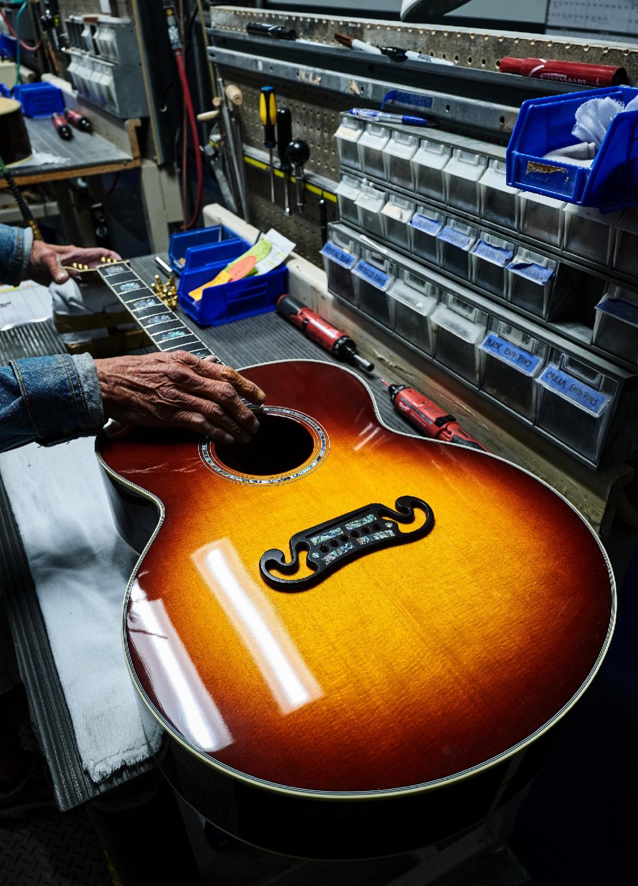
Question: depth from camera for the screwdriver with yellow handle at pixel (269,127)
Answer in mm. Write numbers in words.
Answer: one thousand three hundred seventy millimetres

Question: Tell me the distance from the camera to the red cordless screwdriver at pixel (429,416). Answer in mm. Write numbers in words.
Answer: one thousand fifty-seven millimetres

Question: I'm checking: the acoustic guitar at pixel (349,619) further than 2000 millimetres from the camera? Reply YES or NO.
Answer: NO

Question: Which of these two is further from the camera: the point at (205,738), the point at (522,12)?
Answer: the point at (522,12)

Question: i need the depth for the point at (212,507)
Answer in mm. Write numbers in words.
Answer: eight hundred eighty-nine millimetres

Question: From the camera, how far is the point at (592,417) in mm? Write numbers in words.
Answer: eight hundred ninety-two millimetres

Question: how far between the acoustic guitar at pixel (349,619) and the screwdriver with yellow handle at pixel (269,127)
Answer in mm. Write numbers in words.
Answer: nine hundred two millimetres

